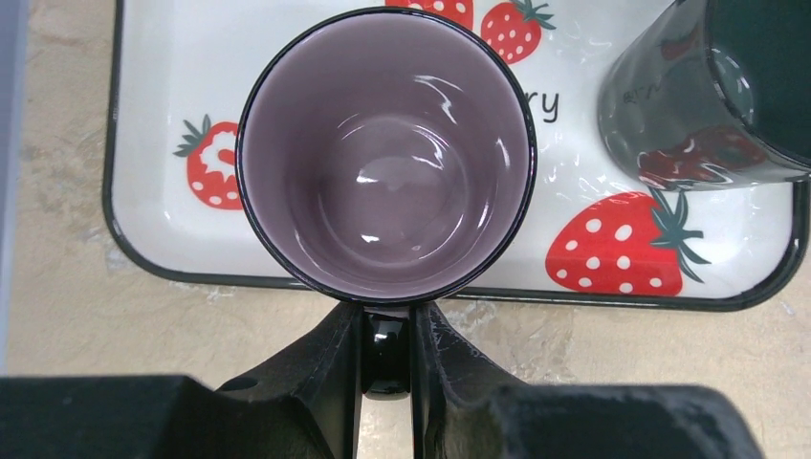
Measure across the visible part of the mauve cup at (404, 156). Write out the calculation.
Real span: about 8.6 cm
Edges: (236, 156), (536, 156)
Span in pixels = 536 - 236 = 300 px
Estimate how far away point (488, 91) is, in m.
0.13
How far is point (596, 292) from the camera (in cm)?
20.7
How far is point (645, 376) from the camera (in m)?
0.22
